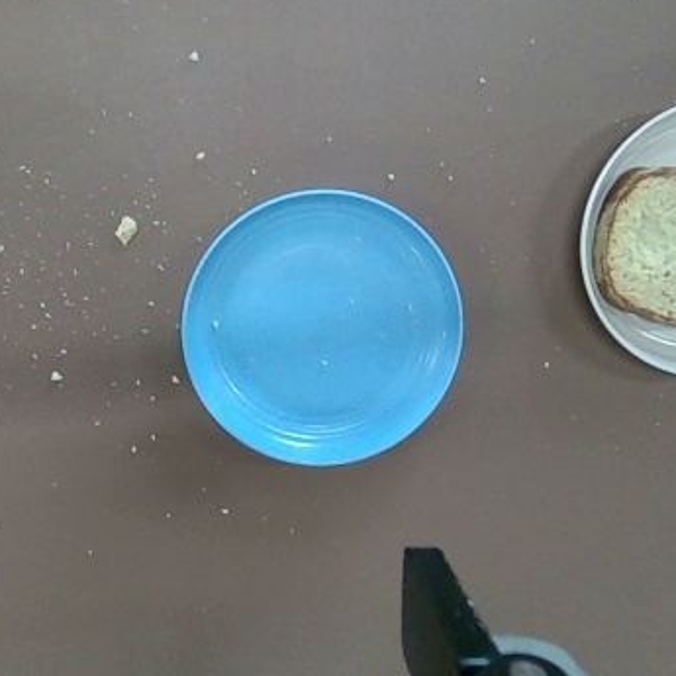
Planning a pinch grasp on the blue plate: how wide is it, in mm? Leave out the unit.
196

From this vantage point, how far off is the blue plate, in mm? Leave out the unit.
551

